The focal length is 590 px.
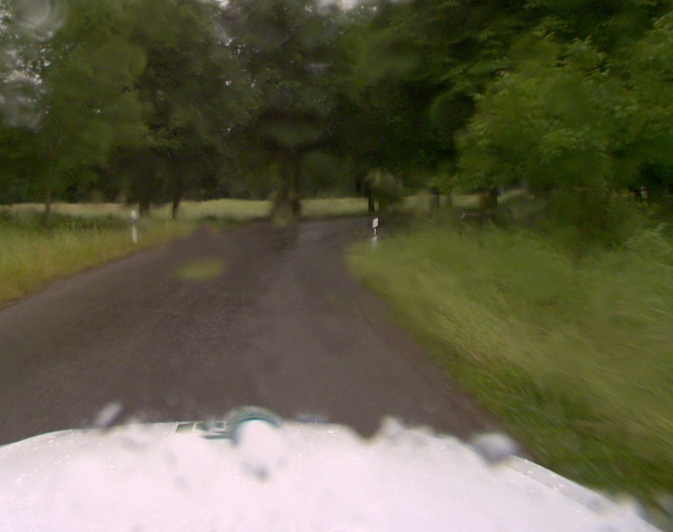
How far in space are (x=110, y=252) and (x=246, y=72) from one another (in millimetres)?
24095

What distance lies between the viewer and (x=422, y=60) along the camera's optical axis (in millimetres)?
18354

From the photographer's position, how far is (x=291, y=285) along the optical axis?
10.8m

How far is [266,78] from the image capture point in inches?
1348

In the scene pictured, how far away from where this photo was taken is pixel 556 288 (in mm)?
7914

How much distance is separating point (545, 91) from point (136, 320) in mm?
7935

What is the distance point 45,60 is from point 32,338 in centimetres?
1165

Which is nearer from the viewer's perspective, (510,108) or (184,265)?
(510,108)

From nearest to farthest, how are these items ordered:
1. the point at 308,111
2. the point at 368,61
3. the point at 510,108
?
the point at 510,108 → the point at 368,61 → the point at 308,111

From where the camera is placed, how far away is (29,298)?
857cm

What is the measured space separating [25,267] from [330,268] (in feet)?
21.6

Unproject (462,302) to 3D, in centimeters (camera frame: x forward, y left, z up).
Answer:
(717, -132, -38)

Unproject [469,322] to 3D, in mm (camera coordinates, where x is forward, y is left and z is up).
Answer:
(5906, -1147, -484)

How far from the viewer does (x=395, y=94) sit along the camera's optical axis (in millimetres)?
23528

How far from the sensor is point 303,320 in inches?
305

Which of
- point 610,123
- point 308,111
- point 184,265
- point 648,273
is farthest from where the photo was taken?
point 308,111

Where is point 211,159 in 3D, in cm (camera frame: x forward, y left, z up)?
(2761, 608, 502)

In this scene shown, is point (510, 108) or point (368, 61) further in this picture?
point (368, 61)

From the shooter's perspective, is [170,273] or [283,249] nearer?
[170,273]

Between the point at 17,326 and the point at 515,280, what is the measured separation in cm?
654

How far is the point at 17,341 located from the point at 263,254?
32.3ft

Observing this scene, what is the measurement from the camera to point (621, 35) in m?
16.2

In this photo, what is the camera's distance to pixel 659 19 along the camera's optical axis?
1077 centimetres
